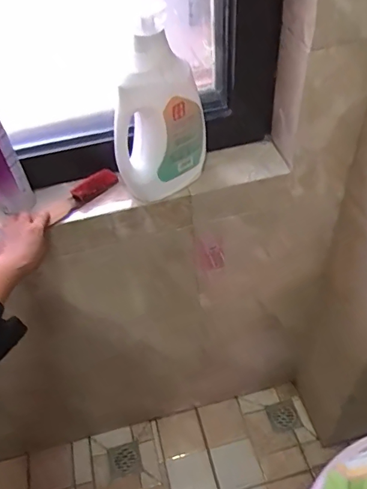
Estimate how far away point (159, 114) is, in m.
0.688
